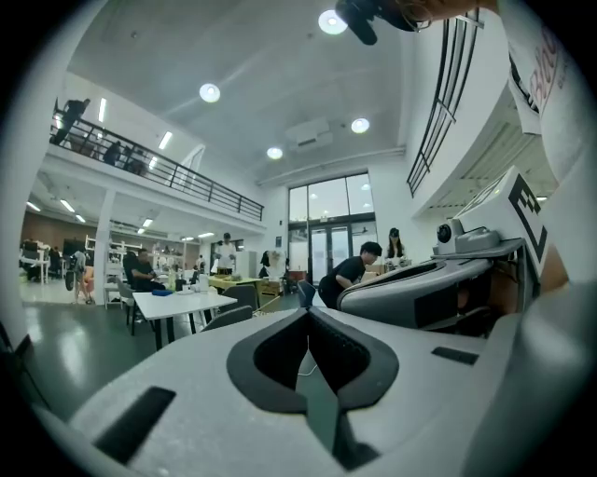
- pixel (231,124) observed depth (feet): 11.2
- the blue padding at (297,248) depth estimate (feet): blue padding not found
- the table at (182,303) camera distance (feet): 2.5
